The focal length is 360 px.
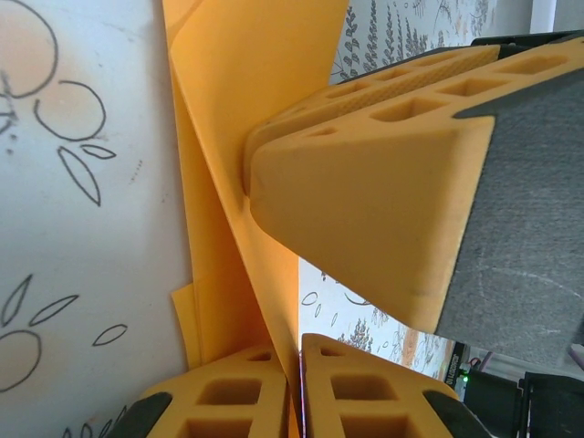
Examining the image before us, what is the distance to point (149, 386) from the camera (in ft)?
0.229

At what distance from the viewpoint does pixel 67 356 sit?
0.185 ft

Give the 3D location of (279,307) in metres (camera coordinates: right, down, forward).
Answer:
(-0.002, 0.022, 0.089)

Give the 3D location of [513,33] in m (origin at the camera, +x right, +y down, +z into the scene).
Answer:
(0.314, -0.259, 0.496)

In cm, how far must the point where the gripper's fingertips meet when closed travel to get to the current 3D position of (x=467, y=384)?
39.1

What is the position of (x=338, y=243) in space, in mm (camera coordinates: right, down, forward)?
(9, 4, 62)

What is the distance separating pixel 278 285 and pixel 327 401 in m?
0.036

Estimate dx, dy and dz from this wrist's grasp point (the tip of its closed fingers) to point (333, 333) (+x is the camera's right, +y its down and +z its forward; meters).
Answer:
(0.016, 0.009, 0.045)

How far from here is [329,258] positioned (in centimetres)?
6.4

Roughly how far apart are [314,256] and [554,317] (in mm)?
43

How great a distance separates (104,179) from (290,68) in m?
0.054

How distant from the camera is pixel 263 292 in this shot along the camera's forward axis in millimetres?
83

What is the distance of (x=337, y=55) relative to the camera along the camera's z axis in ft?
0.389

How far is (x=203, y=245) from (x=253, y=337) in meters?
0.030

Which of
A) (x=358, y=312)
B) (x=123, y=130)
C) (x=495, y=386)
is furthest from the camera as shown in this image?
(x=495, y=386)

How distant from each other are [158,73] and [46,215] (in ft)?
0.102

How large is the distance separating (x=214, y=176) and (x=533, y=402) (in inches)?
16.90

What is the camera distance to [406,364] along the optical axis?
0.240 metres

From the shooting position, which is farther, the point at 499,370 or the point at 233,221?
the point at 499,370

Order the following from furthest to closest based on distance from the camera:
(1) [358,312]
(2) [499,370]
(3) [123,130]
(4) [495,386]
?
(2) [499,370] → (4) [495,386] → (1) [358,312] → (3) [123,130]

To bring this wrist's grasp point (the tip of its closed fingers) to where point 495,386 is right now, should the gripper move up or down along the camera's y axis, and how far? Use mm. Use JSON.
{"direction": "down", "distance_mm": 145}

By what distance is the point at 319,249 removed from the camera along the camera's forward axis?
0.065 meters

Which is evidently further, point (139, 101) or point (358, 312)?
point (358, 312)

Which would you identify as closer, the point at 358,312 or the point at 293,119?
the point at 293,119

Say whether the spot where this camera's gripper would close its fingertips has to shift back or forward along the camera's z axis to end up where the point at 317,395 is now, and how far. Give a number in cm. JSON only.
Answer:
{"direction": "back", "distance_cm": 3.1}

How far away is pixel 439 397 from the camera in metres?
0.061

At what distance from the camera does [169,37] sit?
6.4 cm
